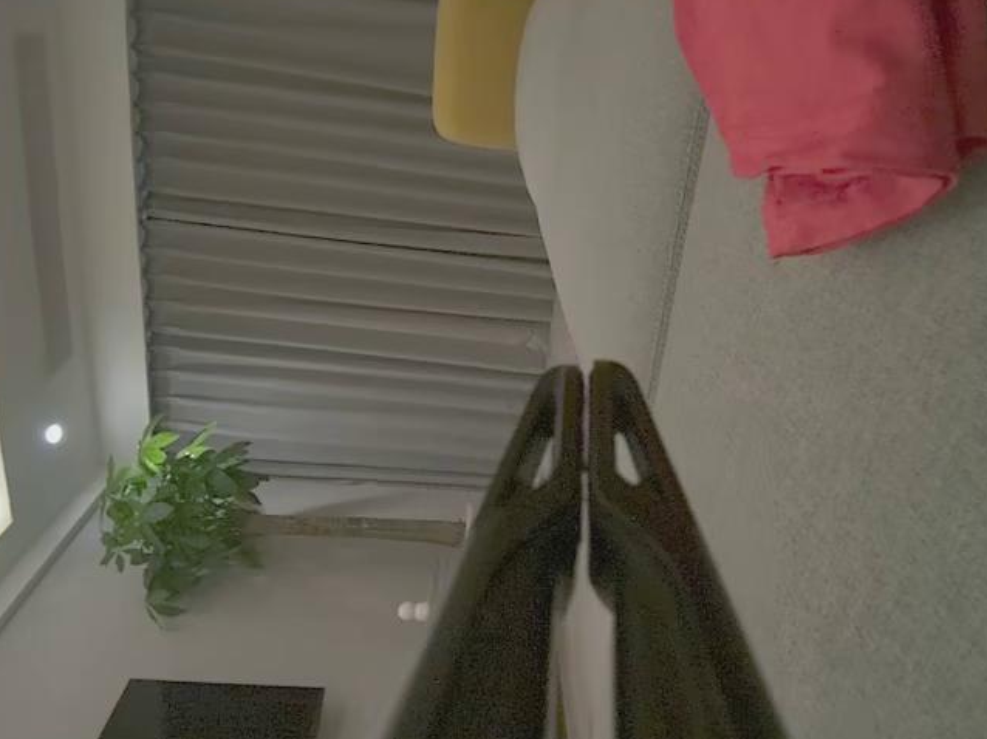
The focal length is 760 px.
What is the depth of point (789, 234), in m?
0.215
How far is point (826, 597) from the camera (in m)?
0.220
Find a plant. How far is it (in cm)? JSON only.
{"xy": [180, 497], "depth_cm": 318.5}
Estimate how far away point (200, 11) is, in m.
3.318
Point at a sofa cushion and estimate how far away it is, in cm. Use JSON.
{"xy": [619, 130], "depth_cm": 69.1}
